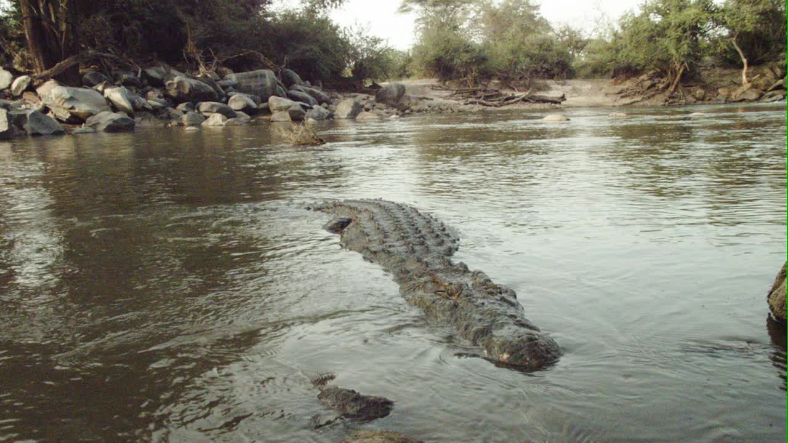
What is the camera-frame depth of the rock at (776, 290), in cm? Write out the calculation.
Edges: (783, 263), (783, 324)
Physical size across the view ≈ 35.7 cm
Size in the image = 324 − 263 = 61 px
Focal length ≈ 600 px
Depth = focal length × physical size ÷ size in the image = 600 × 35.7 ÷ 61 = 351.1 cm
